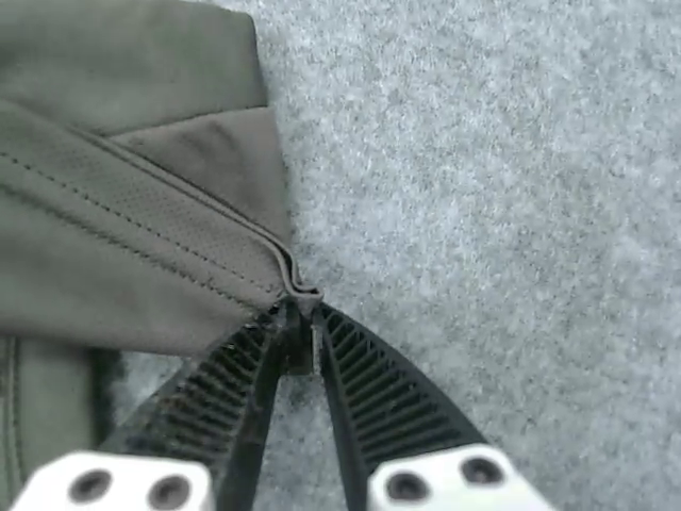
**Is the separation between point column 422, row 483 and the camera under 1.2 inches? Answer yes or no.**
no

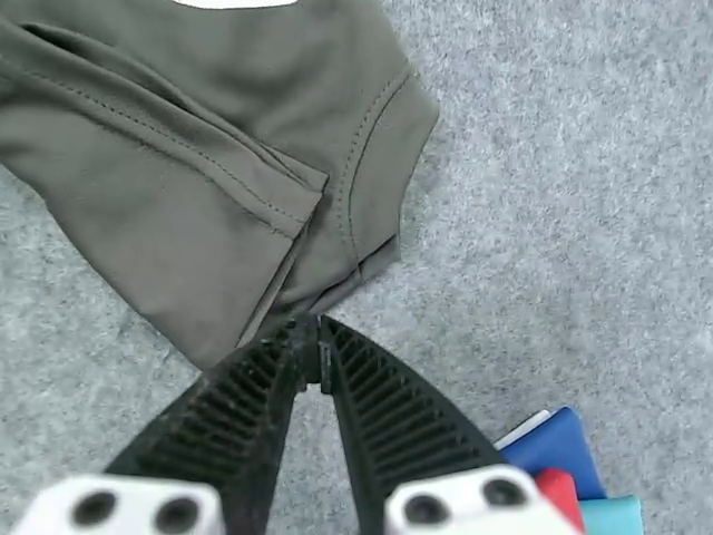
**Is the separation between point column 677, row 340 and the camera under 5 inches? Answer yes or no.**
no

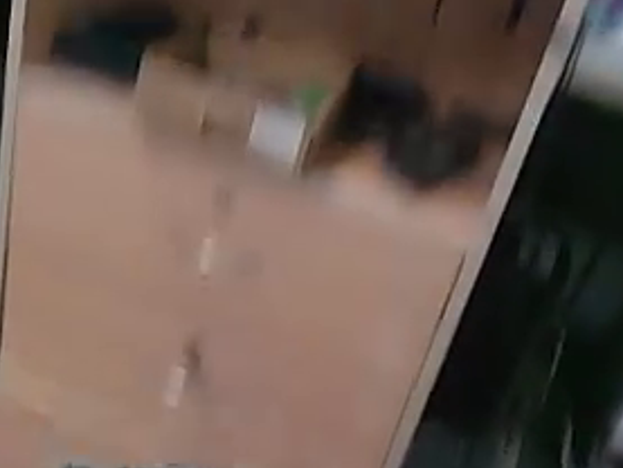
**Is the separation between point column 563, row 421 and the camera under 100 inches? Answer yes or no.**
yes

